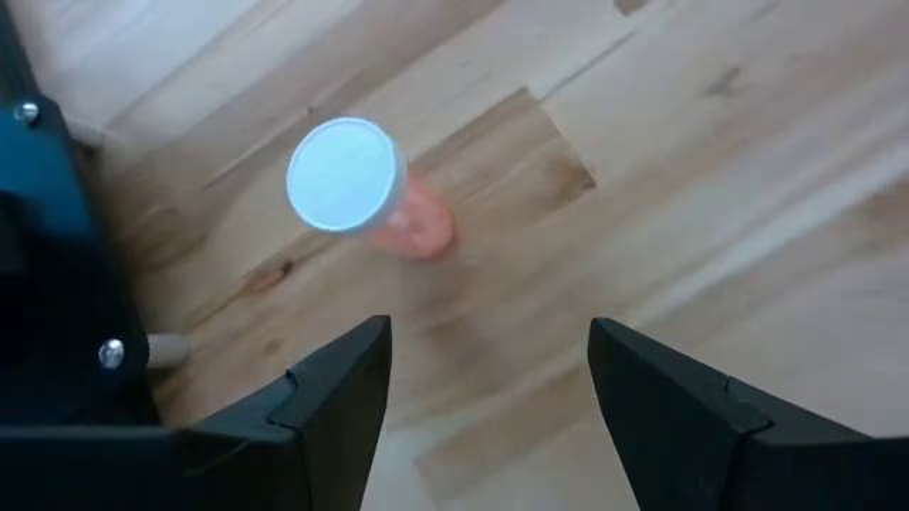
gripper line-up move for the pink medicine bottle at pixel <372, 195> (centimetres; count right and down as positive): (-2.9, -3.4)
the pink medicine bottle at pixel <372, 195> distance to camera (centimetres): 10.1
